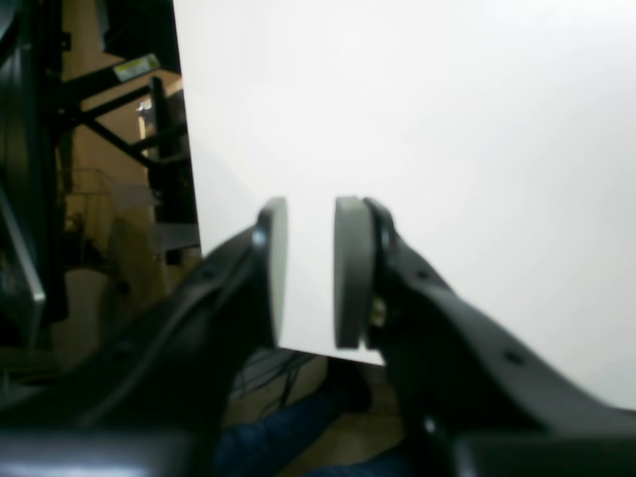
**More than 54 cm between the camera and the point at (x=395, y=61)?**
no

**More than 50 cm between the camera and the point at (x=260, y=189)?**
no

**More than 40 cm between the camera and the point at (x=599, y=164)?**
no

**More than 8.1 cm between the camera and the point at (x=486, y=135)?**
yes

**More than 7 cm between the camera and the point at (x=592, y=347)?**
yes

